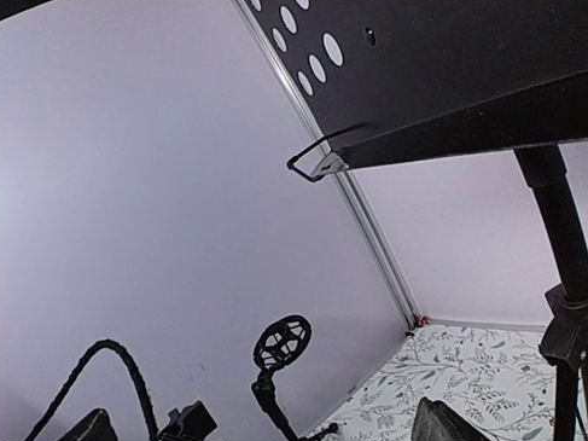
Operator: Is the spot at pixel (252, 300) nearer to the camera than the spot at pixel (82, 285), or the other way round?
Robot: spot at pixel (82, 285)
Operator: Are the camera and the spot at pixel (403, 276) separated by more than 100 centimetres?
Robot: Nope
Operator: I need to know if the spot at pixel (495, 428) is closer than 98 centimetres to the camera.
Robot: Yep
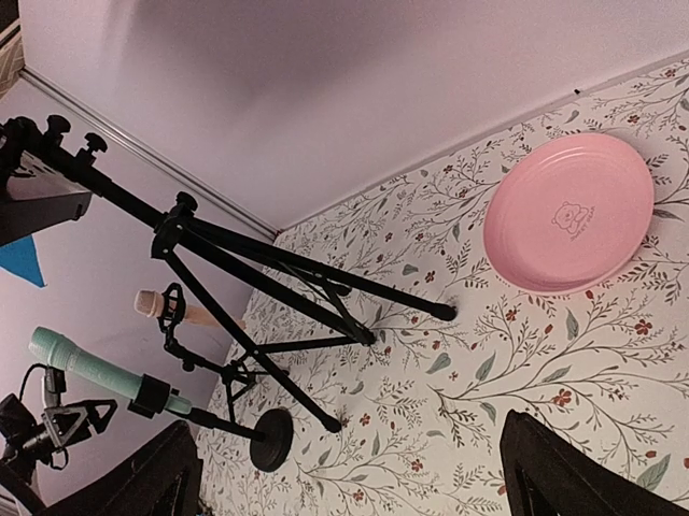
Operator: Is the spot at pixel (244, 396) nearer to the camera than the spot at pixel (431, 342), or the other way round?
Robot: spot at pixel (431, 342)
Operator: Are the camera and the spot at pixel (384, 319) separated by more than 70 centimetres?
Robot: Nope
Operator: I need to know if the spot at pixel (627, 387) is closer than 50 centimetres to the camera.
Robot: Yep
